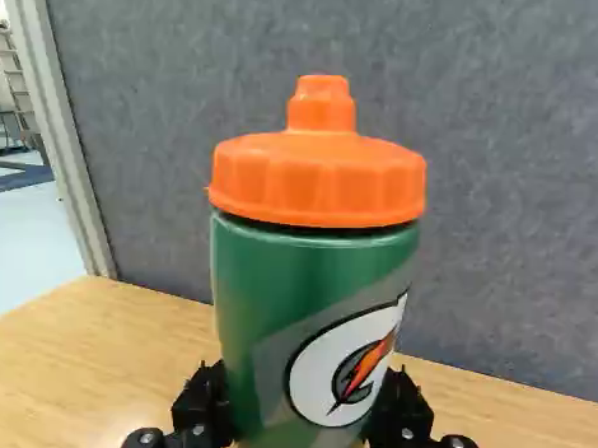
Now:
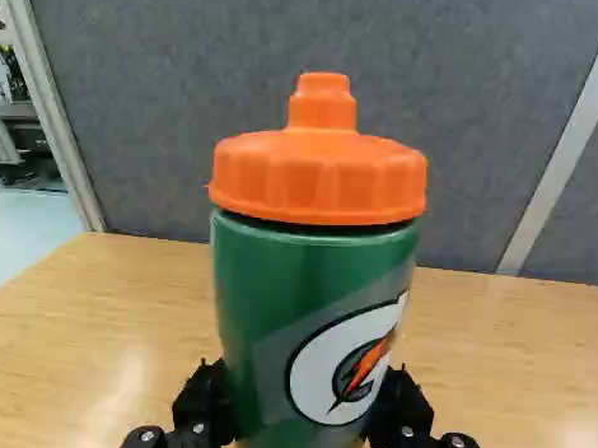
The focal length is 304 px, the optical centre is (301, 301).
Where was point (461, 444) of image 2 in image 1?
on the gripper
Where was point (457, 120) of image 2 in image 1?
out of view
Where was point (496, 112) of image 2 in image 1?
out of view
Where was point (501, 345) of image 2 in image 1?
out of view
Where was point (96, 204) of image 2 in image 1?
[103, 240]
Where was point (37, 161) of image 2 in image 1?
hidden
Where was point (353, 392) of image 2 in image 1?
on the gripper
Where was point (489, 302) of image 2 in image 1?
out of view
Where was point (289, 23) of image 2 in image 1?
out of view
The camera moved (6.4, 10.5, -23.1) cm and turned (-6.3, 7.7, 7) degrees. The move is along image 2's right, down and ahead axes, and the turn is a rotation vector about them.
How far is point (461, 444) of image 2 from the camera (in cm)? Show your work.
In image 1: it moves with the camera, so can't triangulate
Estimated depth ≈ 12.0 cm
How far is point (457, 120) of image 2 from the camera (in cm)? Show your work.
In image 1: out of view, so can't triangulate
Estimated depth ≈ 46.4 cm
